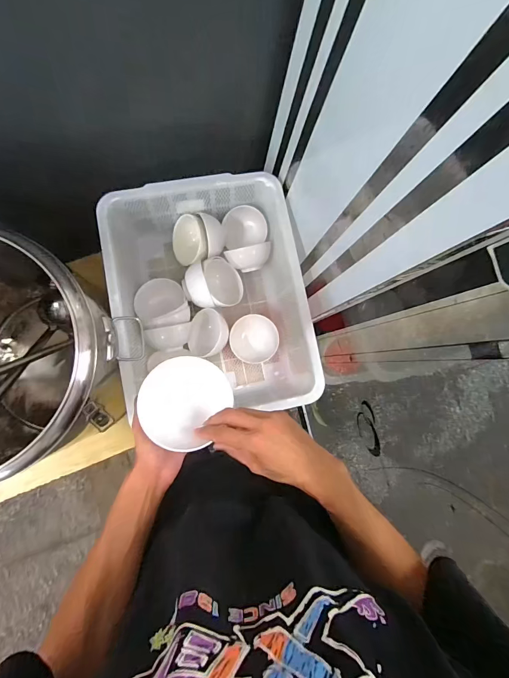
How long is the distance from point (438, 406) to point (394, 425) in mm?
236

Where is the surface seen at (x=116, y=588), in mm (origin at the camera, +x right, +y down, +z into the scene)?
(-163, 295, 395)

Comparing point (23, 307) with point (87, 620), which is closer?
point (87, 620)

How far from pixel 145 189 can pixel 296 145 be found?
35.1 cm

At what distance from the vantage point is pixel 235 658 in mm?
241

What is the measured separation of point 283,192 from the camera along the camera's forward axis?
789 mm

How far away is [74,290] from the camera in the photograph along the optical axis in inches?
23.48

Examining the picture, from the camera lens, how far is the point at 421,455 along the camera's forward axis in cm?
167.1

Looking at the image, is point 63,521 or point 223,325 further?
point 63,521

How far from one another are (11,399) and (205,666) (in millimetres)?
1040

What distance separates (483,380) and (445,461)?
452 millimetres

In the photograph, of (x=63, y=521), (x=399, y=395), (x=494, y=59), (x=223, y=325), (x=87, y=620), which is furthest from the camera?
(x=399, y=395)

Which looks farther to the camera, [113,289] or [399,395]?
[399,395]

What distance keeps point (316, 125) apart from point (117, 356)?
1.864 feet

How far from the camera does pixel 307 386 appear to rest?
79.6 cm

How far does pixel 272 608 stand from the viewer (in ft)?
0.937

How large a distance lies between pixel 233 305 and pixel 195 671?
0.710m

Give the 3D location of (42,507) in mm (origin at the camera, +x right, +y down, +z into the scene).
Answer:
(-883, 701, 1388)

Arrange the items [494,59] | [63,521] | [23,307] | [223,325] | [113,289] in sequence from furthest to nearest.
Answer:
[63,521]
[23,307]
[223,325]
[113,289]
[494,59]

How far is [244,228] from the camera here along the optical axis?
0.921m

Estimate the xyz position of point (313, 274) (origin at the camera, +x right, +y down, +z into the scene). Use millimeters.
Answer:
(140, -155, 797)

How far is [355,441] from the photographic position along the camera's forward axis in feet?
5.070

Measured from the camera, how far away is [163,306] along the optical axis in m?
0.848
